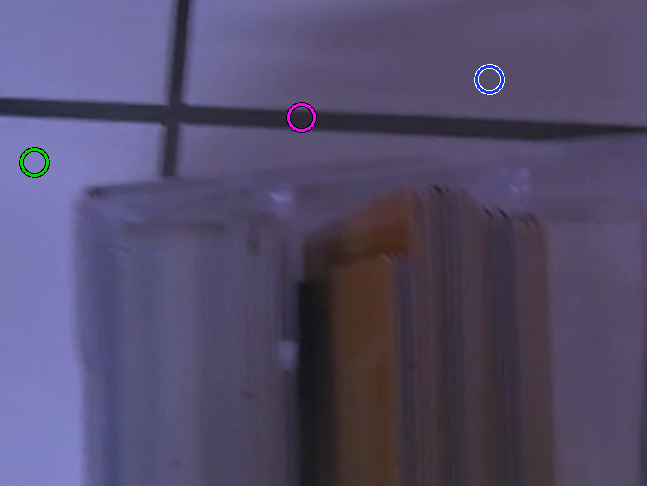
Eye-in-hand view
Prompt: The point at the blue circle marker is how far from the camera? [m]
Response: 0.169

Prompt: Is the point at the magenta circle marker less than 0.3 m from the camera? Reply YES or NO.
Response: YES.

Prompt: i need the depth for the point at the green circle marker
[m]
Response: 0.191

